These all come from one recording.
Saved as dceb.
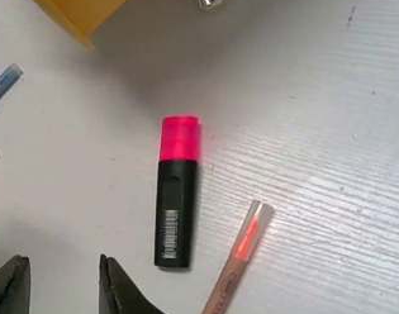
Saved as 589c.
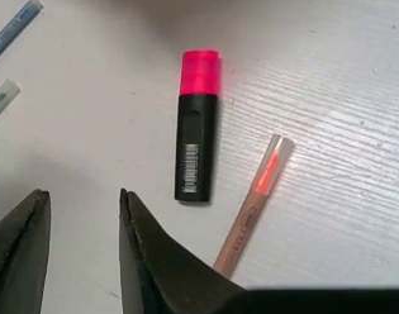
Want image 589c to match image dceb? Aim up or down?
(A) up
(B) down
A
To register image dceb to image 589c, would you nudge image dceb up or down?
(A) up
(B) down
A
